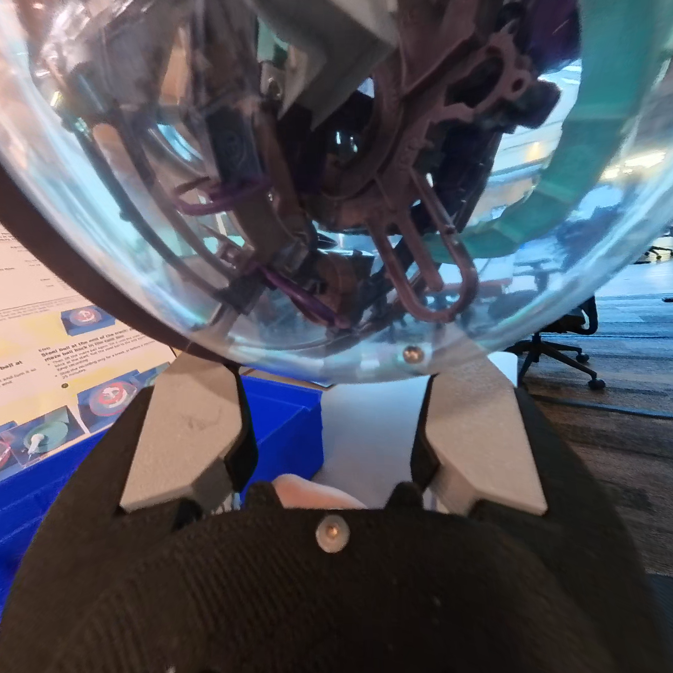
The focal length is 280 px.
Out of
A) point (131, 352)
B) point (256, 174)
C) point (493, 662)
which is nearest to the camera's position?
point (493, 662)

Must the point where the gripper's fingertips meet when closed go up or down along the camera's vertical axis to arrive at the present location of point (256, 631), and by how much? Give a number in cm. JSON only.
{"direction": "down", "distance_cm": 5.6}

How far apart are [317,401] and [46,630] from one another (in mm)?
306

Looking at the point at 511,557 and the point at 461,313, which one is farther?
the point at 461,313

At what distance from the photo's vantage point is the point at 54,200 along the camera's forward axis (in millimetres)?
56

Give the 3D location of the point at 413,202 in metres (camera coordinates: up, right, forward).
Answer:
(0.030, 0.017, 0.064)

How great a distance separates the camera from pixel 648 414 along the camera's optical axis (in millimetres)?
1403

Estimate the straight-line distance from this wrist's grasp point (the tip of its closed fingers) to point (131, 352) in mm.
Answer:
417

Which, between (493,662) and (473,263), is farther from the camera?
(473,263)

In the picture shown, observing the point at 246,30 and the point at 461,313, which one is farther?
the point at 461,313

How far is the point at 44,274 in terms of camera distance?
1.376 ft

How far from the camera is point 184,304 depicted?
0.232 feet

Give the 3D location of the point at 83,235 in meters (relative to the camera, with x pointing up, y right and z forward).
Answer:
(0.021, -0.054, 0.060)

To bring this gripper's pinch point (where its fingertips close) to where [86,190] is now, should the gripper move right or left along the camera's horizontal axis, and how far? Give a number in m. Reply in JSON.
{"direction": "left", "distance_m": 0.049}

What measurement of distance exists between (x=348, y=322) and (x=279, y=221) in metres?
0.031

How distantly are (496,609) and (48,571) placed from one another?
73 millimetres

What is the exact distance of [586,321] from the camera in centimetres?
162.4

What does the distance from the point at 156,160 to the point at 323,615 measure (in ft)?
0.270

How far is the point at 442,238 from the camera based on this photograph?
6.6cm

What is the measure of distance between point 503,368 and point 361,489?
373 mm

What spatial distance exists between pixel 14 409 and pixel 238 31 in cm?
47.2

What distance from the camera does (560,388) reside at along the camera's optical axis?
171.9 centimetres

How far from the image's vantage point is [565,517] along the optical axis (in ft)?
0.182

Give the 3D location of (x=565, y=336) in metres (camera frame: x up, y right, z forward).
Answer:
(-0.001, 1.933, 2.386)

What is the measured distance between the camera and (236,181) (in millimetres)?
58

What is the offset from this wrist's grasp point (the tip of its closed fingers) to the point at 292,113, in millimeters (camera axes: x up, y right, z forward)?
(29, -8, -96)

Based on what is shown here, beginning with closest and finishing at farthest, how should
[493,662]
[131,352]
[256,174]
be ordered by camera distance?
1. [493,662]
2. [256,174]
3. [131,352]
